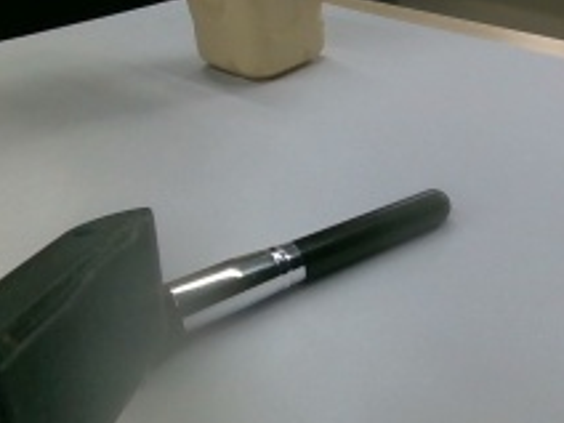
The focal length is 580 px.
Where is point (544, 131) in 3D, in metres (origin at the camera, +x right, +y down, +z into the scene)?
(0.157, -0.048, 0.325)

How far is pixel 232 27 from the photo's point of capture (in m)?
0.419

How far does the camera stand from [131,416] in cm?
20.4

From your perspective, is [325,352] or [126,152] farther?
[126,152]

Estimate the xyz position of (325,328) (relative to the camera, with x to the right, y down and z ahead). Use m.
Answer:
(0.017, 0.044, 0.222)

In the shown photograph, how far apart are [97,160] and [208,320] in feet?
0.538

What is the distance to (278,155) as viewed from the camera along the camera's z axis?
13.35 inches

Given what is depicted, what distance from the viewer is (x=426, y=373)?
0.196 metres

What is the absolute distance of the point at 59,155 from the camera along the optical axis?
0.370 m

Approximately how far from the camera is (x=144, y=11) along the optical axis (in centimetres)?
64.1

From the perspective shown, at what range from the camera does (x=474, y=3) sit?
61.22 inches

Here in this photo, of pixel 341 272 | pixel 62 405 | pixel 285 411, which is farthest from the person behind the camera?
pixel 341 272

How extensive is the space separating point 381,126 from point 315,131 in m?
0.042

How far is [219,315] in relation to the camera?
0.236m

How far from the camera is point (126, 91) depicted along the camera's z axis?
44.8cm

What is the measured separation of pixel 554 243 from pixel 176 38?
41.0cm

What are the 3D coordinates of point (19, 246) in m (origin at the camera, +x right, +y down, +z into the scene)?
(-0.119, 0.016, 0.295)

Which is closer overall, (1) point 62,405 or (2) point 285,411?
(1) point 62,405

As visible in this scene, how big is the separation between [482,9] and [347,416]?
1593 millimetres

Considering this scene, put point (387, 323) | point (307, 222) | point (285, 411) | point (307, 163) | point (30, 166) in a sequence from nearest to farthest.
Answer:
point (285, 411), point (387, 323), point (307, 222), point (307, 163), point (30, 166)

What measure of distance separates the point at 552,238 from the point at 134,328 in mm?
213

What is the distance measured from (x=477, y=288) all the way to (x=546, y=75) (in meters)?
0.242
